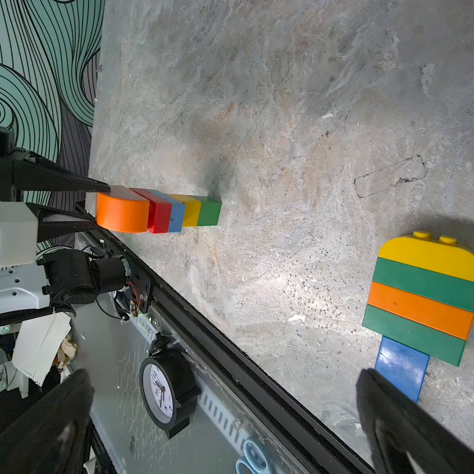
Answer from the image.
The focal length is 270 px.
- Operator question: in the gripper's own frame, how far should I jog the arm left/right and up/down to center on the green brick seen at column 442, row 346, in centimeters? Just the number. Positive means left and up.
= [-15.9, -6.5]
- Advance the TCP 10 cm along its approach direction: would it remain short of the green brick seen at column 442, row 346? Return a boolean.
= false
